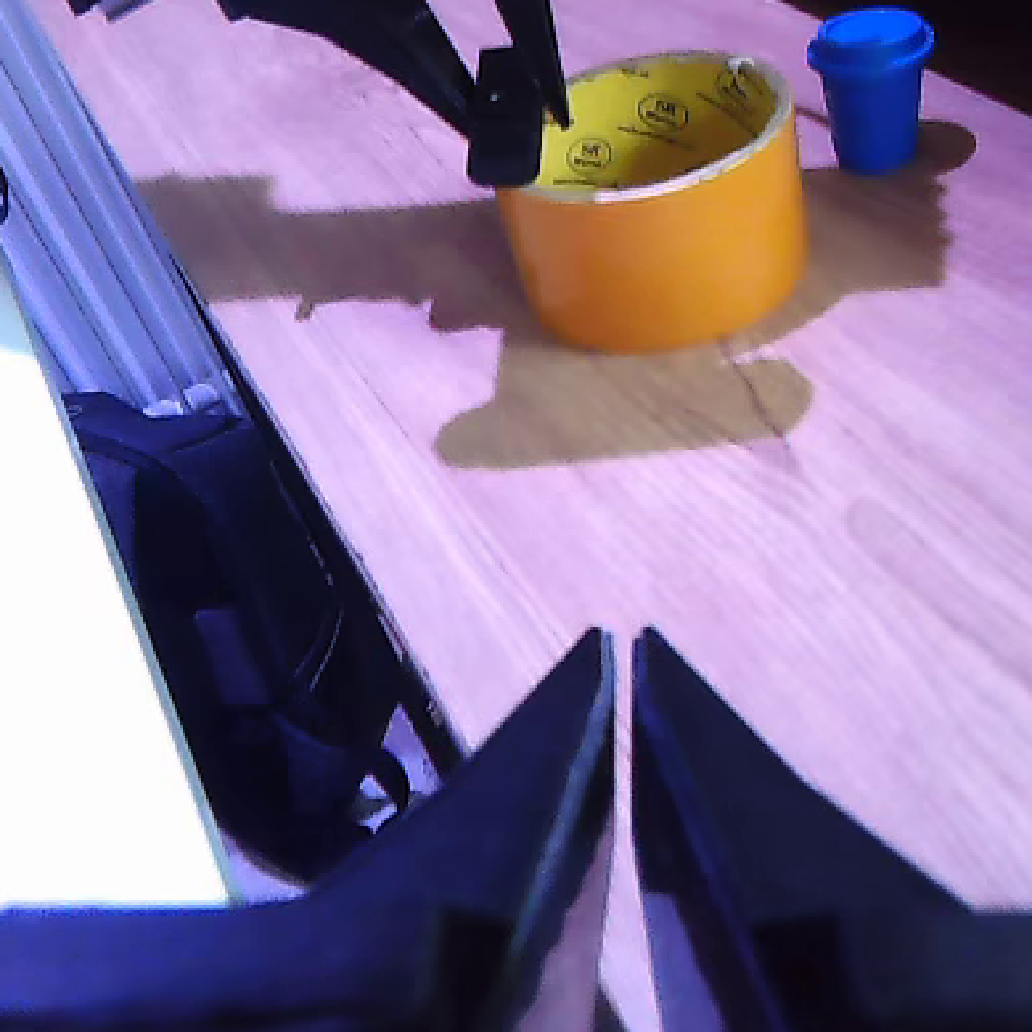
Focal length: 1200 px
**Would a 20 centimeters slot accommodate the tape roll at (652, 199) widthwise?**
yes

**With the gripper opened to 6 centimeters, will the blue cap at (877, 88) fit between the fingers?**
yes

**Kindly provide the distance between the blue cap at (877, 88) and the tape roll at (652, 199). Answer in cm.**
9.9 centimeters

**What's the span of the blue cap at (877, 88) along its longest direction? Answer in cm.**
4.9 centimeters

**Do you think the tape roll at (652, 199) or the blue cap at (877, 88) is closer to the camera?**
the tape roll

